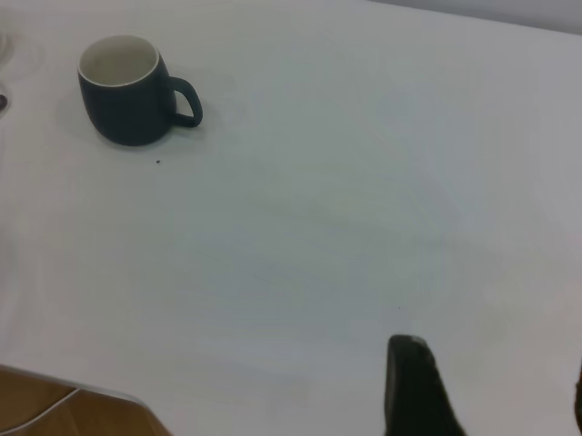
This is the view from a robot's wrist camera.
Input: Of the two upright gridlines in a rule-of-thirds overlay, which one, right or left, is more distant from the cup?
Output: right
Input: If a crop mistakenly cut the cup out of the photo, which half was kept, left or right?
Output: right
